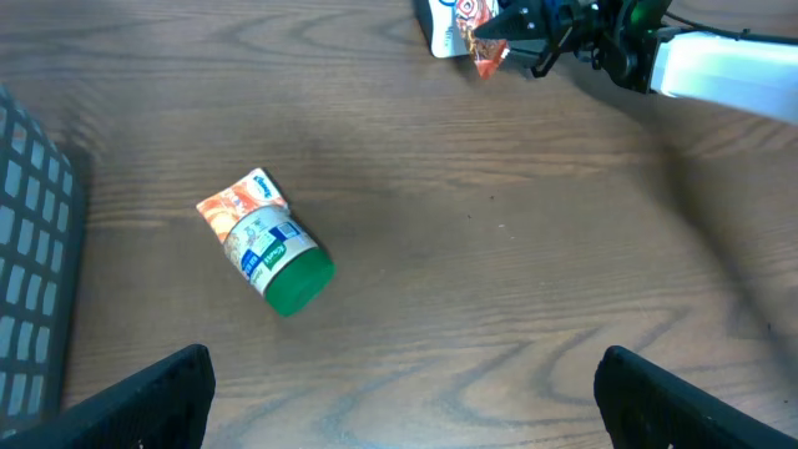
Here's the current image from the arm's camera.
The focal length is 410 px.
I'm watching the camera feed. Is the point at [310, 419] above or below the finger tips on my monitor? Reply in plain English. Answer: In the image, the point at [310, 419] is below the finger tips.
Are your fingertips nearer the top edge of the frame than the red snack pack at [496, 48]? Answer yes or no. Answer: No.
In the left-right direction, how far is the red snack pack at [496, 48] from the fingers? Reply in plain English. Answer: Relative to the jaws, the side-to-side position of the red snack pack at [496, 48] is 10.6 cm to the right.
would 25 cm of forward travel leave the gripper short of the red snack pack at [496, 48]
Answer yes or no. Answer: yes
